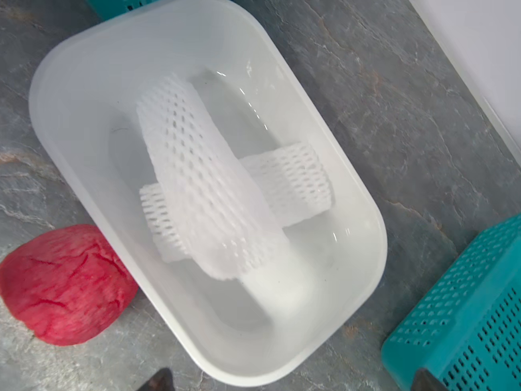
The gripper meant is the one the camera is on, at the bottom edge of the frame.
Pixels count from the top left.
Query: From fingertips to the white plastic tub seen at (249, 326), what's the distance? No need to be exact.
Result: 0.15 m
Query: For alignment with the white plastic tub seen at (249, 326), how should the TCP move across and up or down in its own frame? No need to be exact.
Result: 0.04 m to the left and 0.09 m down
